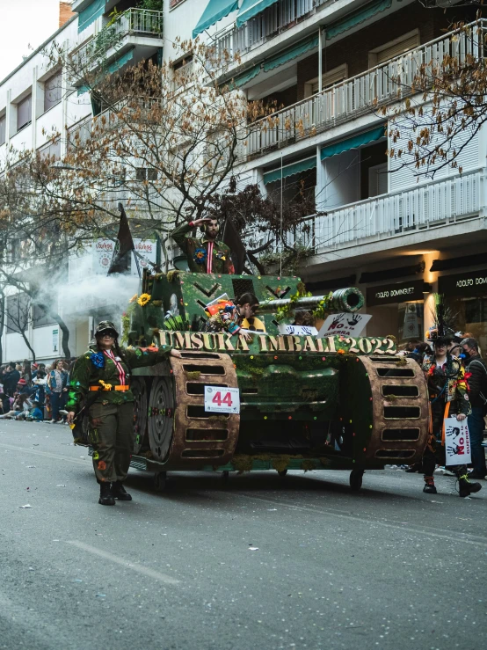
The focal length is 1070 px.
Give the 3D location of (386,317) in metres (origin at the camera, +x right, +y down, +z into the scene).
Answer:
(3.53, -0.17, 26.45)

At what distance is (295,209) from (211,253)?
487 inches

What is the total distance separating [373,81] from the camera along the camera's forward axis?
25594mm

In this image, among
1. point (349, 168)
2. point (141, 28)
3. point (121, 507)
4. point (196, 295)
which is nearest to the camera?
point (121, 507)

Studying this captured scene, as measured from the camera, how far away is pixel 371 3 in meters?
25.6

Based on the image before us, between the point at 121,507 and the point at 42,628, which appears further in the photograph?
the point at 121,507

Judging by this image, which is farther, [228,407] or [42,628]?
[228,407]

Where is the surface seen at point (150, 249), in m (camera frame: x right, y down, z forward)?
(-2.37, -1.93, 27.31)

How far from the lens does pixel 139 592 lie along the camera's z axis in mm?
6262

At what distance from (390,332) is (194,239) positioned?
1350 centimetres

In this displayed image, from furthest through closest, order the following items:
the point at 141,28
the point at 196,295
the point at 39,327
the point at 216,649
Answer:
the point at 39,327 > the point at 141,28 > the point at 196,295 > the point at 216,649

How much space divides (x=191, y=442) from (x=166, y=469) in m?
0.53

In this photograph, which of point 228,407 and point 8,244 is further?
point 8,244

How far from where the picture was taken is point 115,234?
28125 mm

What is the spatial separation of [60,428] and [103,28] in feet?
59.4

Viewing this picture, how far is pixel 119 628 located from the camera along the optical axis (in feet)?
18.0

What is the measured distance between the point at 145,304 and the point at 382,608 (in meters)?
7.92

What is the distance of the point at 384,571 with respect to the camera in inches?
276

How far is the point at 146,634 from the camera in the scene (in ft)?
17.6

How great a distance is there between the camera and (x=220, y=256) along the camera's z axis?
1380 centimetres

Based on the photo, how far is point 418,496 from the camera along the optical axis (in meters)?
11.6

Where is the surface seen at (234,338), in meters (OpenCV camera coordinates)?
(-0.10, 0.14, 11.17)

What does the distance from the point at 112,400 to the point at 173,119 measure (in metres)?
16.5
